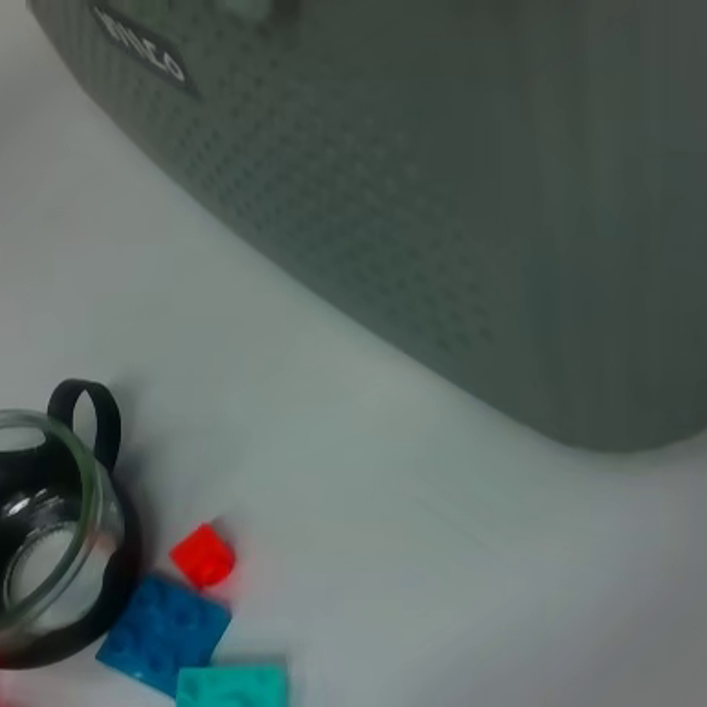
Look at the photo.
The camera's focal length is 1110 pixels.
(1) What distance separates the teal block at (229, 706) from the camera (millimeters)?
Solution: Approximately 324 millimeters.
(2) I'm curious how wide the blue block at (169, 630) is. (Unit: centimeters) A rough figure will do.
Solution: Approximately 3 centimeters.
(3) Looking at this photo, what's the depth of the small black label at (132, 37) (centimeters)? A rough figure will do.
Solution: Approximately 33 centimeters.
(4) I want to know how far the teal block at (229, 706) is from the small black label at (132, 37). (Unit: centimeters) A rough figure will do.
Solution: Approximately 20 centimeters.
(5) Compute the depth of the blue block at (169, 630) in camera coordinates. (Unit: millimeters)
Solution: Approximately 343 millimeters.
